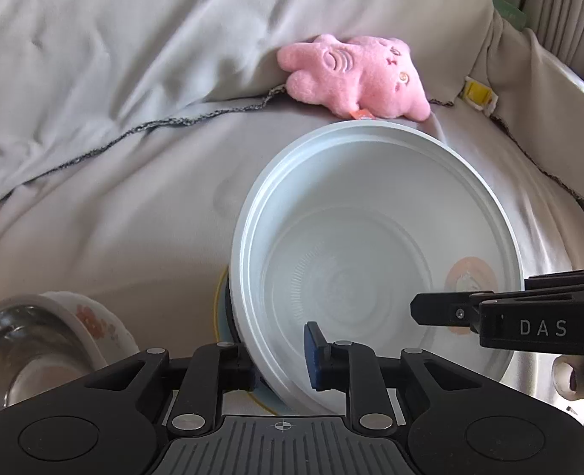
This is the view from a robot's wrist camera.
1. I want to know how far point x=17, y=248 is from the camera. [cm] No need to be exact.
26 cm
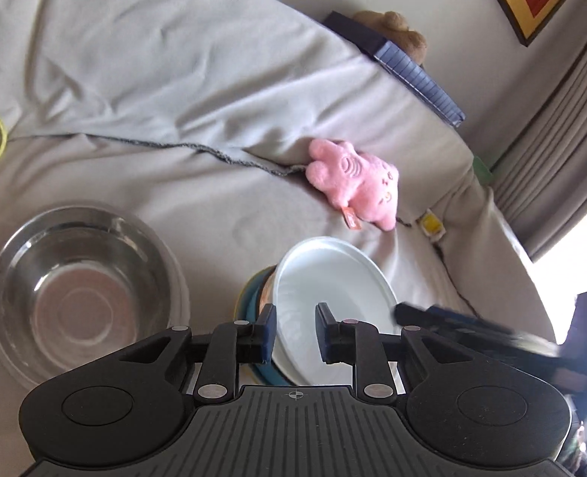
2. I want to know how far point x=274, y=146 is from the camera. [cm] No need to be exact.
51 cm
